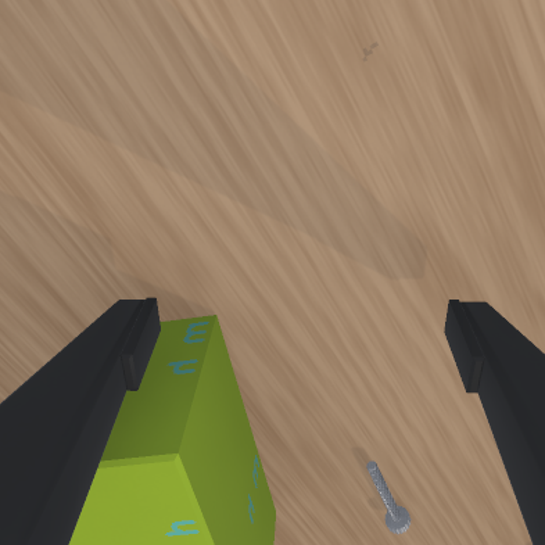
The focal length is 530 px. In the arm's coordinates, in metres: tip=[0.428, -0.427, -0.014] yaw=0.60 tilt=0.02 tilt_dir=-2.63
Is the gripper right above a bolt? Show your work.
Bolt: at (395, 512)
Spot straight below the gripper: (303, 284)
Offset right in the picture ~ 0.027 m
Offset up in the picture ~ -0.073 m
Picture right, in the arm's axes = (cos(yaw), sin(yaw)) = (cos(0.60), sin(0.60)) = (0.825, 0.565)
Picture up, in the arm's axes = (-sin(yaw), cos(yaw)) = (-0.565, 0.825)
Move = offset right * picture right + offset up * picture up = 0.027 * (0.825, 0.565) + (-0.073) * (-0.565, 0.825) = (0.064, -0.045) m
New position = tip + move = (0.428, -0.427) + (0.064, -0.045) = (0.492, -0.472) m
Length of the move = sqrt(0.064**2 + (-0.045)**2) = 0.078 m
Lined up (within 0.02 m)? 0.078 >= 0.02, so no
